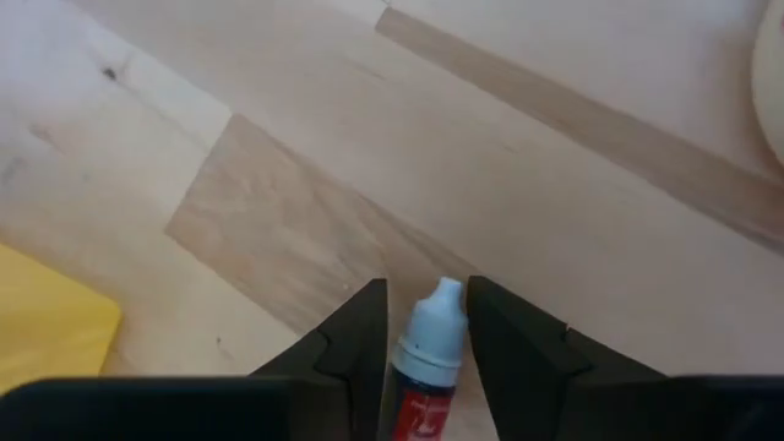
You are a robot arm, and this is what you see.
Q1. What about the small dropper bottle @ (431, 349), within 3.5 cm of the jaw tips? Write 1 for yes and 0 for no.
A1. 1

